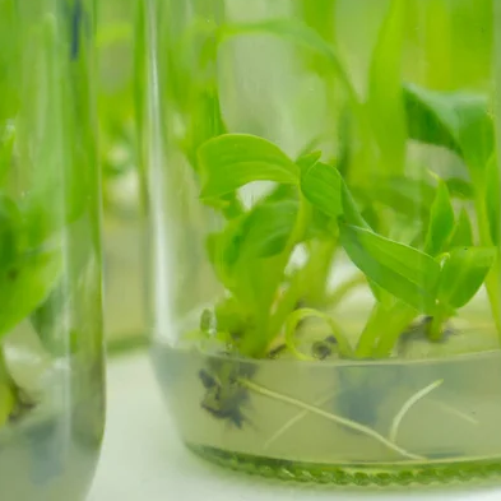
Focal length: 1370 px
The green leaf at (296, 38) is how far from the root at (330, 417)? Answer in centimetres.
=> About 6.9 centimetres.
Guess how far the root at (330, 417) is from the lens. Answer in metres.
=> The camera is 0.243 metres from the root at (330, 417).
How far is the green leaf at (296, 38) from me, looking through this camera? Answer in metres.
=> Close to 0.249 metres.
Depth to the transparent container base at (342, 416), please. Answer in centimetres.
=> Maybe 24.3 centimetres.
